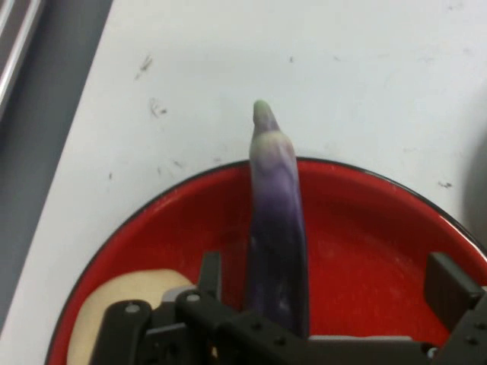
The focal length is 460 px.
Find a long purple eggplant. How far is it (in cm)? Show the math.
Pixel: (276, 290)
Edges: (252, 219), (303, 219)
Size in the image = 303 - 252 = 51 px
Actual size ≈ 2.4 cm
Distance = focal length · actual size / size in the image = 460 · 2.4 / 51 = 21.6 cm
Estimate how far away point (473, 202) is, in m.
0.268
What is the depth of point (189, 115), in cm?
31.0
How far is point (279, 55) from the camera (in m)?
0.317
